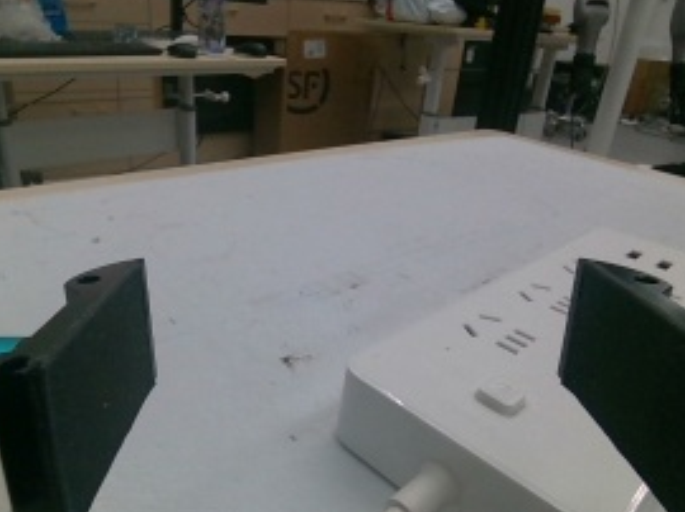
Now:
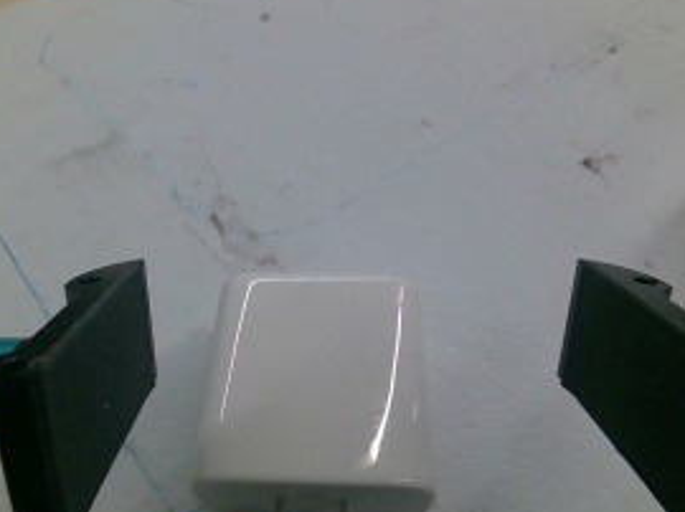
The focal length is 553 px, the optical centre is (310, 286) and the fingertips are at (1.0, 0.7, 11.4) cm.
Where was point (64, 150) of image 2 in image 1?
out of view
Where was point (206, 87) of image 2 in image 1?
[13, 280]
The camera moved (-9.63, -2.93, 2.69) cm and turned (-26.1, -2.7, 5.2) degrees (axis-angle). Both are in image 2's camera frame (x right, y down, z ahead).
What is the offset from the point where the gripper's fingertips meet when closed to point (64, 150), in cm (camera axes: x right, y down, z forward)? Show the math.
In image 1: out of view, so can't triangulate
Estimated depth ≈ 20.0 cm
Right of the camera = (x - centre x) × depth / focal length = (64 - 310) × 20.0 / 553 = -8.9 cm
Down from the camera = (y - centre y) × depth / focal length = (150 - 286) × 20.0 / 553 = -4.9 cm
From the fingertips = (right, down, depth) - fingertips = (-8.9, -4.9, 20.0) - (1.0, 0.7, 11.4) = (-9.9, -5.6, 8.6) cm
Would closing now pinch that exact spot? no
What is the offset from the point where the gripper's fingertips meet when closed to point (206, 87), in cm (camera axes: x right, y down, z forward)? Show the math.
In image 1: (13, 280)
Lens distortion: small
Corrected for the turn = (13, 280) rotated by (26.1, 2.7, -5.2) degrees = (6, 42)
Shift in x = 6 - 206 = -200 px
Pixels from centre = 6 - 310 = -304 px
Depth = (focal length × move right - pixels from centre × move ahead) / shift = (553 × (-9.63) - (-304) × 2.69) / (-200) = (-5325.39 - (-817.76)) / (-200) = -4507.63 / (-200) = 22.5 cm
Right of the camera = (x - centre x) × depth / focal length = (206 - 310) × 22.5 / 553 = -4.2 cm
Down from the camera = (y - centre y) × depth / focal length = (87 - 286) × 22.5 / 553 = -8.1 cm
From the fingertips = (right, down, depth) - fingertips = (-4.2, -8.1, 22.5) - (1.0, 0.7, 11.4) = (-5.2, -8.8, 11.1) cm
Would closing now pinch that exact spot? no
